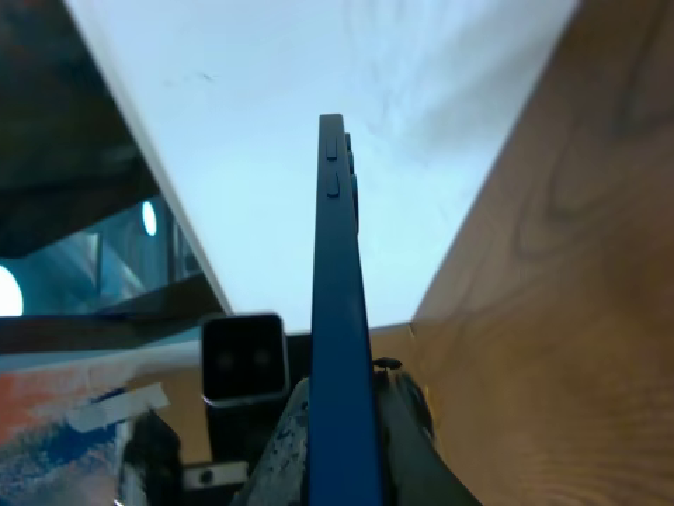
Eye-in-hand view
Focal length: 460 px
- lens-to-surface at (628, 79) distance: 0.310m
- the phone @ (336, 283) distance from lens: 0.089m
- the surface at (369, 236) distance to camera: 0.607m
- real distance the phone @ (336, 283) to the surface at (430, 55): 0.326m
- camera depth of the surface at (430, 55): 0.361m
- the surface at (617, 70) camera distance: 0.318m
